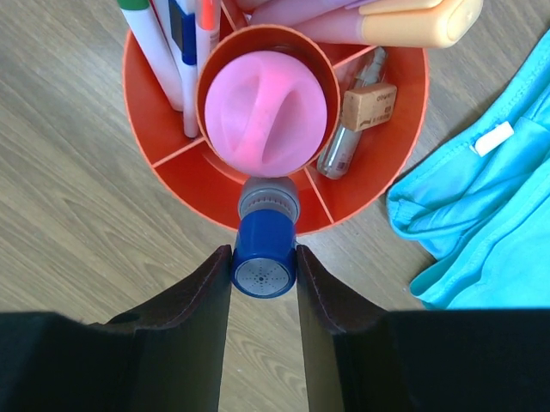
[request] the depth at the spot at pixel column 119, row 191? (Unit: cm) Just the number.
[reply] 29.3
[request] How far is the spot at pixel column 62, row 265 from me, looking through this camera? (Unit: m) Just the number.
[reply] 0.327
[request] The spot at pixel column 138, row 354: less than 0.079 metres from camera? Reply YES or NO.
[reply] YES.
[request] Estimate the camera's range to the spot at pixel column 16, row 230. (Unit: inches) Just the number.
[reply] 12.4
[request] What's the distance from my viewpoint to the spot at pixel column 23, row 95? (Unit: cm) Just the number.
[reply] 26.7
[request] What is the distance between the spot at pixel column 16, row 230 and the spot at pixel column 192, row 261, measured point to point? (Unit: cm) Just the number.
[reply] 16.9
